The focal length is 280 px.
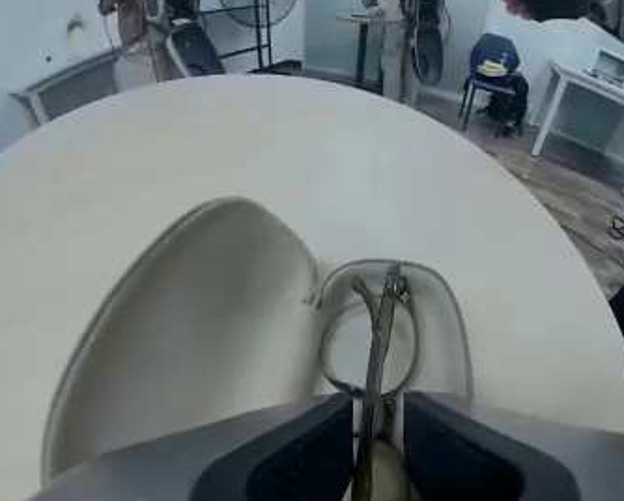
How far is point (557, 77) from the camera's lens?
1.796 meters

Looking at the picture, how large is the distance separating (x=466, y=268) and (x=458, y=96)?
325.9cm

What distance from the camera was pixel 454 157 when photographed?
29.0cm

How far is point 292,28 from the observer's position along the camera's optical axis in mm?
3145

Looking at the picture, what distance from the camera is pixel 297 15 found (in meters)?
2.992

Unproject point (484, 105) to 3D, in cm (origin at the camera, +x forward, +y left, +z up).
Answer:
(238.1, -172.0, 153.8)

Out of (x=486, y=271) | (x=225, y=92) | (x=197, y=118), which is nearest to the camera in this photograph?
(x=486, y=271)

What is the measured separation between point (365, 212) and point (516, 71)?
295.5cm

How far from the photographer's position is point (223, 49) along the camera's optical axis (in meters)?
2.618

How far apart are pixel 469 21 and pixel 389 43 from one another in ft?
4.050

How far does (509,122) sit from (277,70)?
2.796 meters

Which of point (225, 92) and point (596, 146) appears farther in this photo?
point (596, 146)

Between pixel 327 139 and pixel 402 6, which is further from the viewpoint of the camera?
pixel 402 6

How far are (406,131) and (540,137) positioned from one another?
2.278 metres

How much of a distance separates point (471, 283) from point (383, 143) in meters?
0.207

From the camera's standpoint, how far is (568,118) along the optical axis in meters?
1.970

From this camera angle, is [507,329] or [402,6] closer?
[507,329]

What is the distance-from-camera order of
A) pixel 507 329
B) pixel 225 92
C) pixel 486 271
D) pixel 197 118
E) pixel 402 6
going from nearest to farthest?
pixel 507 329 < pixel 486 271 < pixel 197 118 < pixel 225 92 < pixel 402 6

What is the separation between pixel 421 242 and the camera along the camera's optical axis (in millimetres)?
207

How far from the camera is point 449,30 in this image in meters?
2.193

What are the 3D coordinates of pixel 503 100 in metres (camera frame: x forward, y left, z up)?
(2.041, -1.697, 1.428)

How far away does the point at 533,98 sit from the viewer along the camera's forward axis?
81.84 inches

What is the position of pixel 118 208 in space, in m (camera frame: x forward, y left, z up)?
(0.255, 0.187, 0.040)
